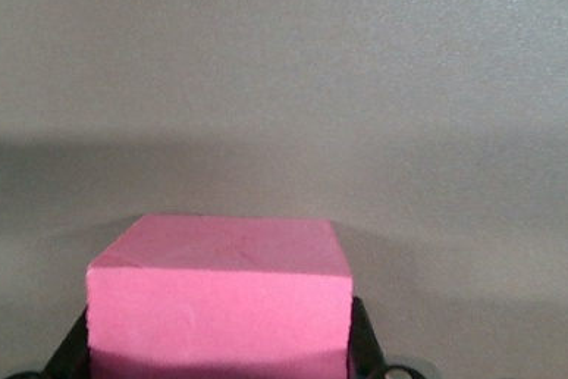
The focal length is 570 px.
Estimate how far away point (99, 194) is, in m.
0.188
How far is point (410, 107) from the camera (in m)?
0.179
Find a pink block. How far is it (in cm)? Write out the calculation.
Position in the image: (219, 316)
Edge pixels: (90, 338), (347, 338)
Span in the image = 347 - 90 = 257 px
Physical span: about 5.7 cm
Depth = focal length * physical span / span in the image = 570 * 5.7 / 257 = 12.6 cm
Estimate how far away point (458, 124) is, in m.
0.178
